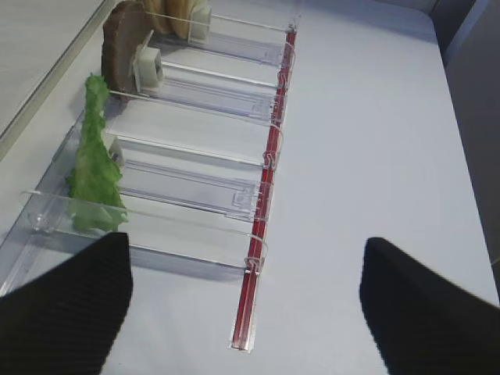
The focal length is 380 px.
Query: Teleop check: in the wrist view, should I jog up or down to line up with the red strip, and how far?
A) up by 13.6cm B) down by 13.6cm
Result: B)
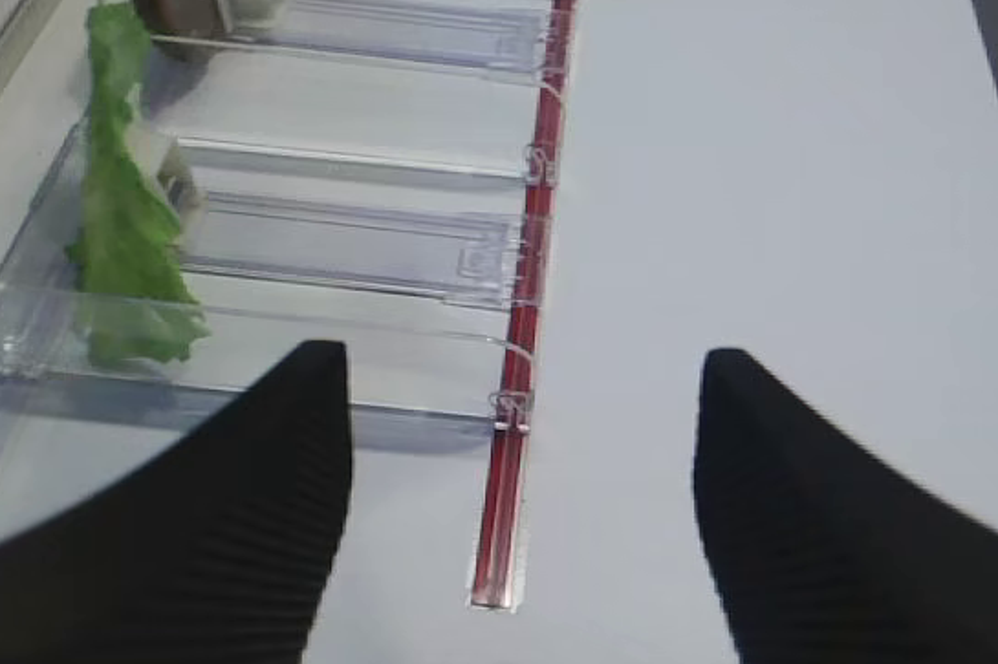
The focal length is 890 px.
Query: Teleop check: in the wrist view, should I jog up or down to line up with the red strip, and how far?
A) up by 13.9cm B) down by 13.9cm
Result: B)
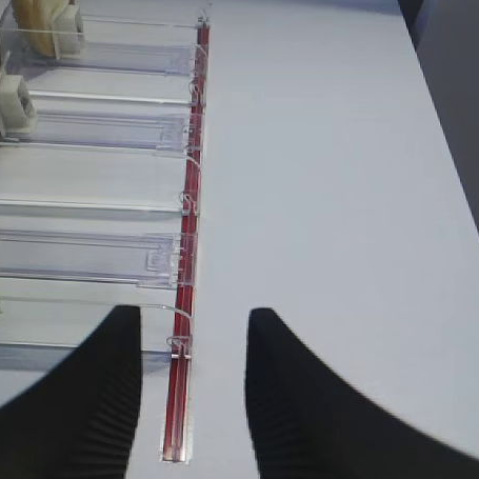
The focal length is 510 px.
Query: Teleop check: in the wrist view, should I jog up or down to line up with the red strip, and how far?
A) up by 11.5cm B) down by 11.5cm
Result: B)
